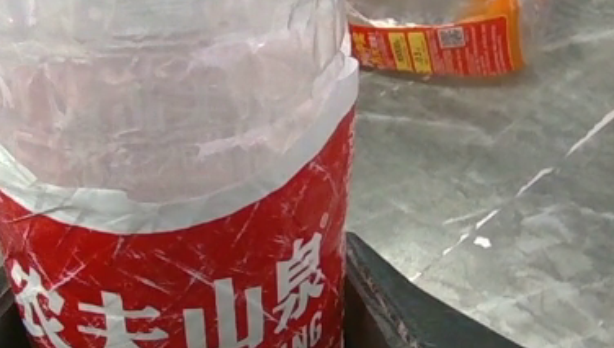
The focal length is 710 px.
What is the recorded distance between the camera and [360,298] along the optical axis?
0.11m

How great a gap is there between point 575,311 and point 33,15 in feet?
1.09

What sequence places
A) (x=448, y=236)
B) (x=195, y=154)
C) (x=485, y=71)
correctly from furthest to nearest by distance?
1. (x=485, y=71)
2. (x=448, y=236)
3. (x=195, y=154)

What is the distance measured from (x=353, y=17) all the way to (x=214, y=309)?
0.38m

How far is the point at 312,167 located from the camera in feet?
0.31

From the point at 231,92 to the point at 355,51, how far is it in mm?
386

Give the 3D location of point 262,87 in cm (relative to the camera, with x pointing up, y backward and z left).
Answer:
(1.0, -8.4, 0.6)

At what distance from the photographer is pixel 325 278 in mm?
107

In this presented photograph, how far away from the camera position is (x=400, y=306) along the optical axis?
3.99 inches

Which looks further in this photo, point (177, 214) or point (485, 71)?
point (485, 71)

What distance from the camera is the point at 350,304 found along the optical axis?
11.6 centimetres

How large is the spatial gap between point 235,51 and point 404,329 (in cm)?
4.1

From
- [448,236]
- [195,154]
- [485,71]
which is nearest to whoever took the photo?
[195,154]

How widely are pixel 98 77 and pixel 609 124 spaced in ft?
1.30

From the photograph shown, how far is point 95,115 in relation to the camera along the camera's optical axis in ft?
0.26

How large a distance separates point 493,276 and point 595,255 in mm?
51

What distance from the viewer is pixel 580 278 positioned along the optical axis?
0.36 metres

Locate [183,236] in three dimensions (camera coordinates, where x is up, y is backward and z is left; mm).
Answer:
(-8, -86, 15)

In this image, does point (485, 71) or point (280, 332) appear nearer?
point (280, 332)

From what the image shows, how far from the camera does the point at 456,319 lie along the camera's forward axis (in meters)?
0.10

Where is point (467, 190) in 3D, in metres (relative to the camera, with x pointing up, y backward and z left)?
(-0.009, -0.407, -0.088)

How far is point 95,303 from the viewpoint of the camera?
89 mm

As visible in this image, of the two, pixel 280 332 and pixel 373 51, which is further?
pixel 373 51
